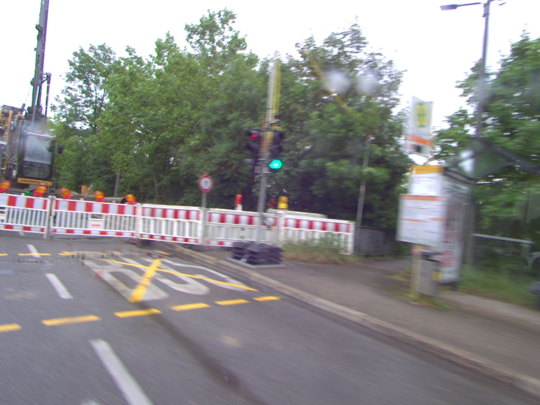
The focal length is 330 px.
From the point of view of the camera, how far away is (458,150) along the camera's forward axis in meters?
10.0

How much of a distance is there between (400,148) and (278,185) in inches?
172

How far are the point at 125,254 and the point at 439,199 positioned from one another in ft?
22.8

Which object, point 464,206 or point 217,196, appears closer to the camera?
point 464,206

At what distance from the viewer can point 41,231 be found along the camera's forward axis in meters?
8.94

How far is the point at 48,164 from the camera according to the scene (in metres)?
12.8

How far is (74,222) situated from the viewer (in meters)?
13.5

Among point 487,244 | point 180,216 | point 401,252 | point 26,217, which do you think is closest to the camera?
point 180,216

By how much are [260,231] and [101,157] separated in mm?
24323

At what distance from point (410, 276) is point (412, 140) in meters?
4.25

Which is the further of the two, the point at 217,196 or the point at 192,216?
the point at 217,196

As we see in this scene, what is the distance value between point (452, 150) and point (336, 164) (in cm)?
349

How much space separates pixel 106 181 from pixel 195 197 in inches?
617

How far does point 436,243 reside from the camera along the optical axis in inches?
217

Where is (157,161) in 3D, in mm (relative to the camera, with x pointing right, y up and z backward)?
(-6122, 2121, -18516)

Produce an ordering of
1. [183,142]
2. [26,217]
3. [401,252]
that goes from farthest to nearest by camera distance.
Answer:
[183,142], [26,217], [401,252]

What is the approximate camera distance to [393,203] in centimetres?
1199

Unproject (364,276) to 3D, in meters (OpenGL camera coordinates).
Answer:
(2.27, -1.70, -7.87)

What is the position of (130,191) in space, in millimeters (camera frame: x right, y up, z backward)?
(-10404, 755, -25345)

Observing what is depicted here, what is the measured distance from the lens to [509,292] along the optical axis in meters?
6.99

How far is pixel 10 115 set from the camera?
34.8ft

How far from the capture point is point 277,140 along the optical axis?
7.52 m

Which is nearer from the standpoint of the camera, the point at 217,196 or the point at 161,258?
the point at 161,258
